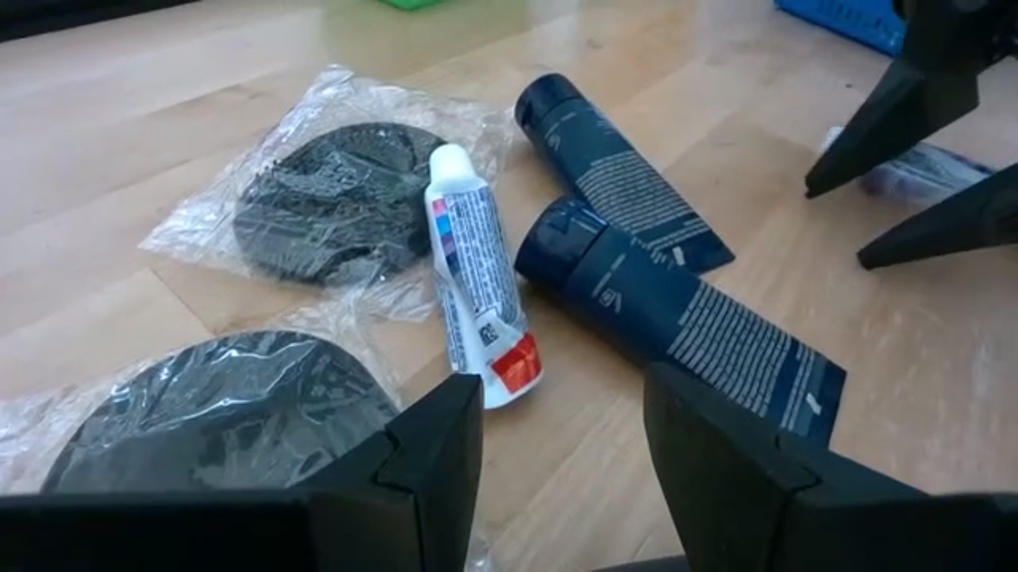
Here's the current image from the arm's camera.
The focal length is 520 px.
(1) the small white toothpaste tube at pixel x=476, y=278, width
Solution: approximately 0.9 in
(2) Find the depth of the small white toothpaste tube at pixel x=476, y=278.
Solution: approximately 5.5 in
